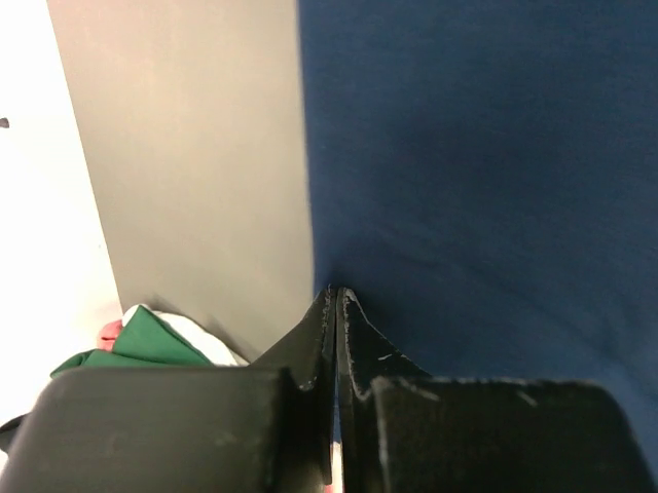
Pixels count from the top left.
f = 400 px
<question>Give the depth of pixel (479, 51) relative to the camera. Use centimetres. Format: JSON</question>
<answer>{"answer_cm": 8.5}</answer>
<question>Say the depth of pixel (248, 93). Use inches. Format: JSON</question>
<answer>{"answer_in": 5.6}</answer>
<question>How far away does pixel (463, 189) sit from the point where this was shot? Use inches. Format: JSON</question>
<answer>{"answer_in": 3.9}</answer>
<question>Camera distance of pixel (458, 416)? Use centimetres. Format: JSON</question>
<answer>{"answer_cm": 3.2}</answer>
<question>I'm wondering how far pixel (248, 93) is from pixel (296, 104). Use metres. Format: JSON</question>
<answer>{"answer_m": 0.024}</answer>
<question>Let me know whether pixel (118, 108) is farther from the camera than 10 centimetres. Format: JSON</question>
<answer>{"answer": true}</answer>
